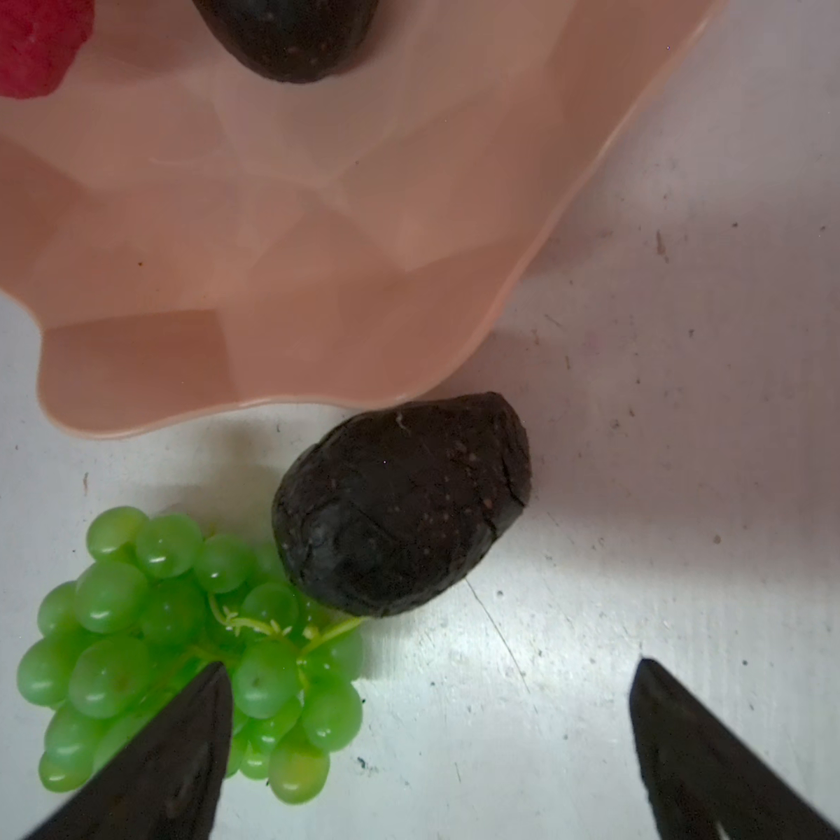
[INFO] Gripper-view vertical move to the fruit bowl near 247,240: up
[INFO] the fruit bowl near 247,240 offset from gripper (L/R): left 61 mm
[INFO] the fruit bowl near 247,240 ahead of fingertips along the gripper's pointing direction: 117 mm
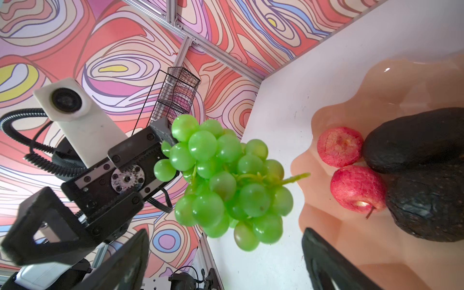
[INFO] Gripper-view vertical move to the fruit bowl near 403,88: up
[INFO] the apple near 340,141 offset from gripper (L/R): right 169 mm
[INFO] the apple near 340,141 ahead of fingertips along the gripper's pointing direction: 141 mm
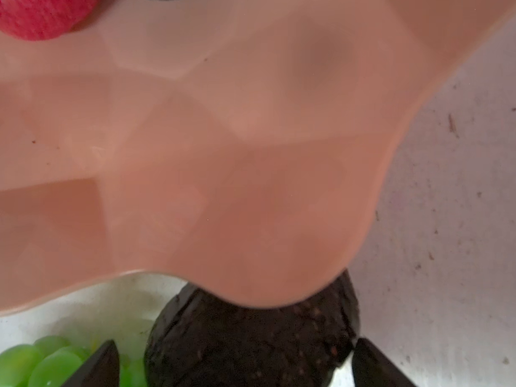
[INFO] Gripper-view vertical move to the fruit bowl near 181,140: up
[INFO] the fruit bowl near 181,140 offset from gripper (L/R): left 19 mm
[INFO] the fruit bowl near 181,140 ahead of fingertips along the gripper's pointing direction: 52 mm
